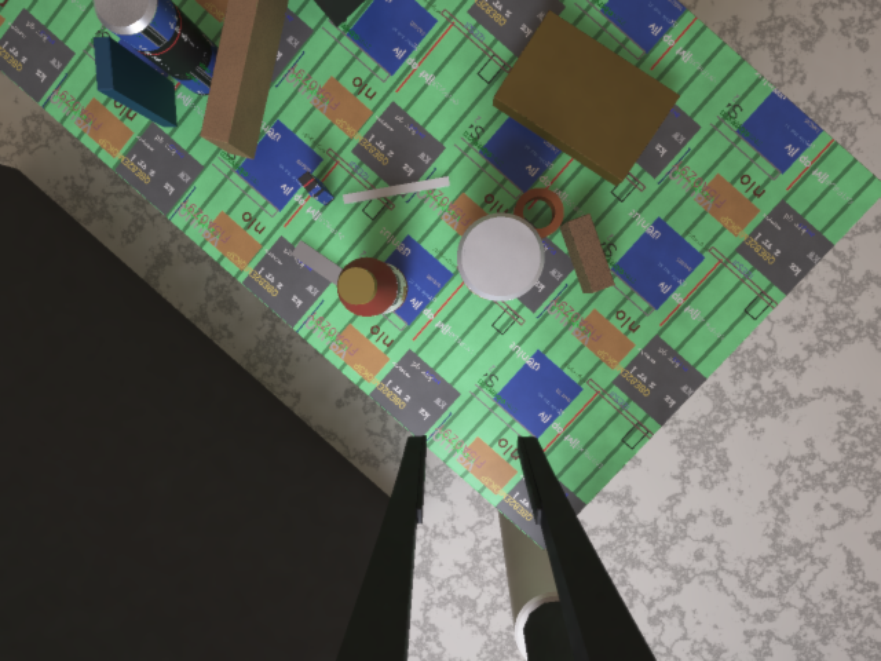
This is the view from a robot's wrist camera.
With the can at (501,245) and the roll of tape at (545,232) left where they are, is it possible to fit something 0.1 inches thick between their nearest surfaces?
Yep.

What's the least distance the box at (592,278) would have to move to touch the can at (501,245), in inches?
1.5 inches.

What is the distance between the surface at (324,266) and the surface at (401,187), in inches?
4.6 inches.

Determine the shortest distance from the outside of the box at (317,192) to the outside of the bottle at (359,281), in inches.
3.1 inches.

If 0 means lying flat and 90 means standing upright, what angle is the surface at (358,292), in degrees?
0°.

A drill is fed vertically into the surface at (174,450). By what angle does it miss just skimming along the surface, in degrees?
0°.

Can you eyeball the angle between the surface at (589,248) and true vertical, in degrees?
90°.

